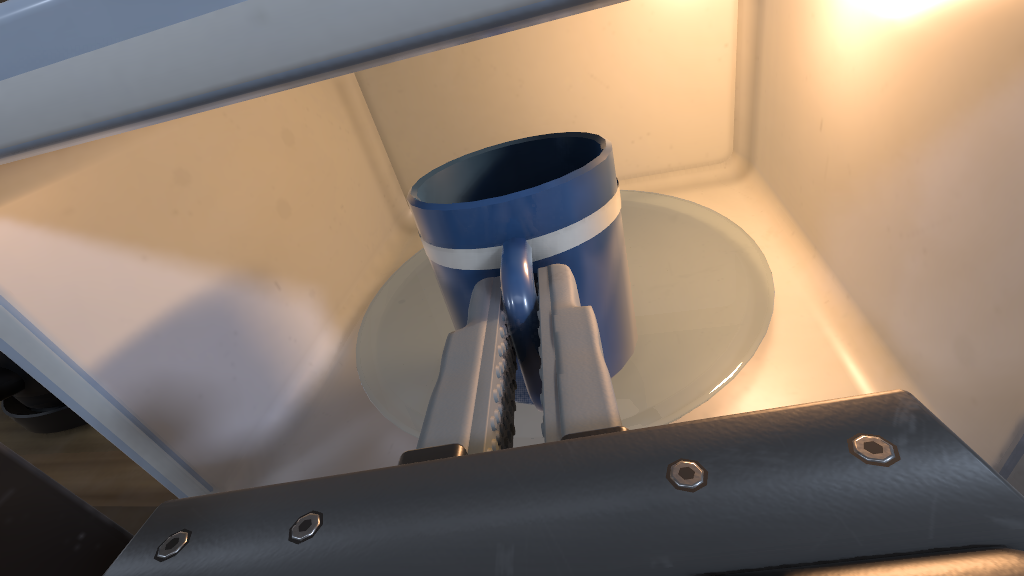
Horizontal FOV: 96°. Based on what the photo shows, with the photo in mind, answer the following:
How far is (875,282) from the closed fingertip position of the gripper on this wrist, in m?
0.153

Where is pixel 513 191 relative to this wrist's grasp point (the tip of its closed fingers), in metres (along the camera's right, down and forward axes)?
(-0.004, -0.049, 0.065)

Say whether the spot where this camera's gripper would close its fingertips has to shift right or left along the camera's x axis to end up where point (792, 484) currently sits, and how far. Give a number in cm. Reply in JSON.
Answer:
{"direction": "right", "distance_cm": 2.6}

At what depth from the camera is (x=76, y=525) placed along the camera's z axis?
16.0cm

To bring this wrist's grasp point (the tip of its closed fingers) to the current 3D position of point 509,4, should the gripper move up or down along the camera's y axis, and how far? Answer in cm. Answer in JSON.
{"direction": "up", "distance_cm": 5.3}

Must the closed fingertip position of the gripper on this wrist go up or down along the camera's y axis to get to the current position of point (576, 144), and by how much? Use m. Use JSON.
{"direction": "up", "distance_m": 0.063}

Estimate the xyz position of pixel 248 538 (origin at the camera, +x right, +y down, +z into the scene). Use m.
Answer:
(-0.036, 0.034, 0.063)

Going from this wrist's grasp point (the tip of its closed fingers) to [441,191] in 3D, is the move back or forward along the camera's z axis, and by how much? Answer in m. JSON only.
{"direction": "forward", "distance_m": 0.046}

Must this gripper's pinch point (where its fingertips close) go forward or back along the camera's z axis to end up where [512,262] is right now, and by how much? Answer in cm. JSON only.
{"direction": "back", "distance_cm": 2.0}

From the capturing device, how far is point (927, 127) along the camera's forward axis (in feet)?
0.492

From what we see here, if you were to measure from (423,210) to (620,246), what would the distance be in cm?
7.4

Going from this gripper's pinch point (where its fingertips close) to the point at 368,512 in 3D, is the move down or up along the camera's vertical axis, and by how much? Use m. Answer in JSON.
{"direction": "down", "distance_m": 0.027}

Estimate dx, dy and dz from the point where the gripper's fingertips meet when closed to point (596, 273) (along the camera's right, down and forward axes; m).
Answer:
(0.025, -0.008, 0.011)

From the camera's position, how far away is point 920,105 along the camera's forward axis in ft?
0.499

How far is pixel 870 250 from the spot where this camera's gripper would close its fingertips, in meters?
0.153

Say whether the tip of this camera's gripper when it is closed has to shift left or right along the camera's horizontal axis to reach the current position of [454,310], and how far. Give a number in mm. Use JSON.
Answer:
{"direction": "left", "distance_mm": 28}

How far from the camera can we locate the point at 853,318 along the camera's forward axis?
212 millimetres

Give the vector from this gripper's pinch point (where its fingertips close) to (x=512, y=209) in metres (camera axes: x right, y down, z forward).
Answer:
(-0.005, -0.027, -0.010)

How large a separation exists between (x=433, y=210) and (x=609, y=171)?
0.062m

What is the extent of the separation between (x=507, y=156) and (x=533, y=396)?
116 mm
